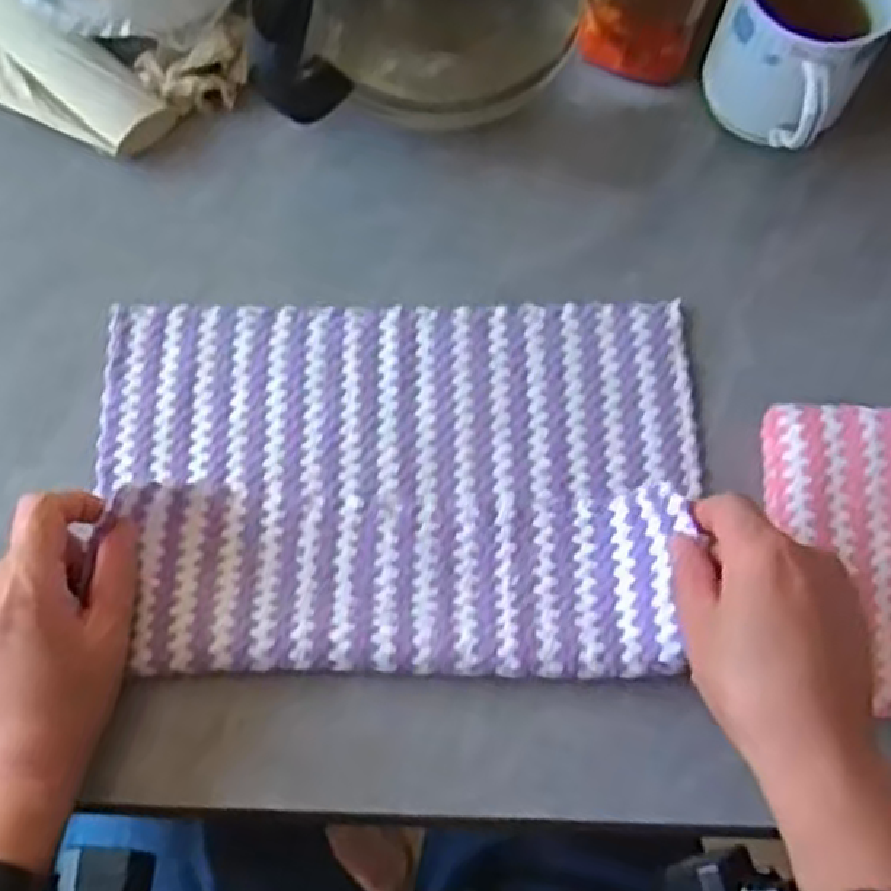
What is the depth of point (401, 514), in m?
0.503
